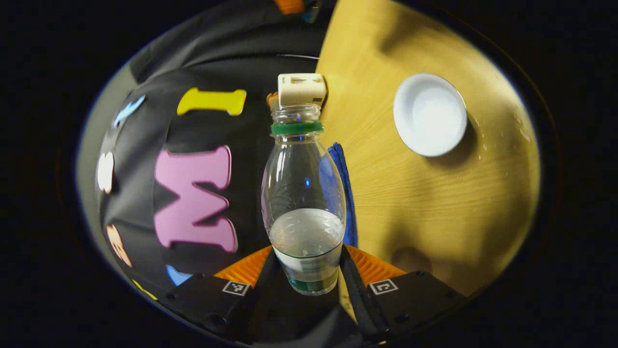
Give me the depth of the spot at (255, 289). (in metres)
Maybe 0.070 m.
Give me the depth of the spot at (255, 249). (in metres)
Maybe 0.395 m.
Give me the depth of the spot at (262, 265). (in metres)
Maybe 0.103 m.
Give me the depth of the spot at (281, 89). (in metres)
Maybe 0.400 m.
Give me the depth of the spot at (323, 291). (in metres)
Maybe 0.131 m.
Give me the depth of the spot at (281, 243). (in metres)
Maybe 0.101 m.
